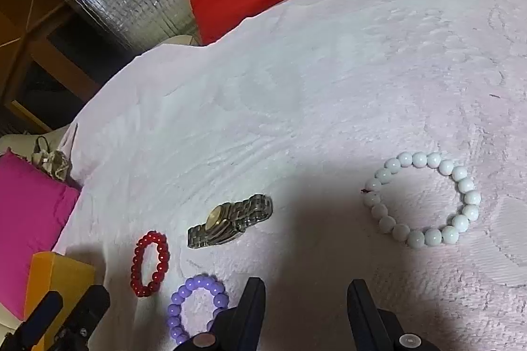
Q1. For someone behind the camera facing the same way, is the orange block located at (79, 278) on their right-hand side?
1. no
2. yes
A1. 1. no

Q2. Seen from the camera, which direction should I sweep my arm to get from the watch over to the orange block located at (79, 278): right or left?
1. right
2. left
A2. 2. left

